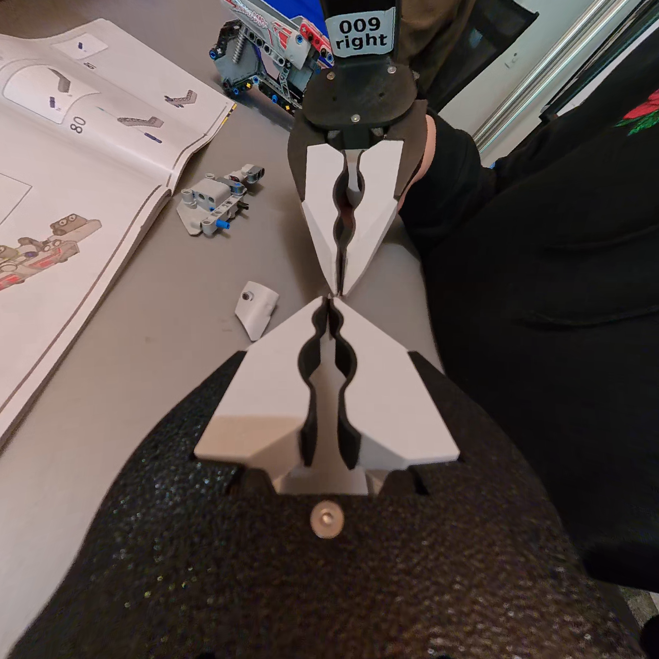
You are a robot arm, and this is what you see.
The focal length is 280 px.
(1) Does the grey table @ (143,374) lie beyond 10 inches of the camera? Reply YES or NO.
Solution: NO
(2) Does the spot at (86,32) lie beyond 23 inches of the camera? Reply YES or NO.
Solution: NO
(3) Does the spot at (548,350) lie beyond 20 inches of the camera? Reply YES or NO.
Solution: NO
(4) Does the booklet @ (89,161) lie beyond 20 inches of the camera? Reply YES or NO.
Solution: NO
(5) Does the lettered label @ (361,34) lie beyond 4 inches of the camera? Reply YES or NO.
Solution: YES
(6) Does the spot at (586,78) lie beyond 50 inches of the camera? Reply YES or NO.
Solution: NO
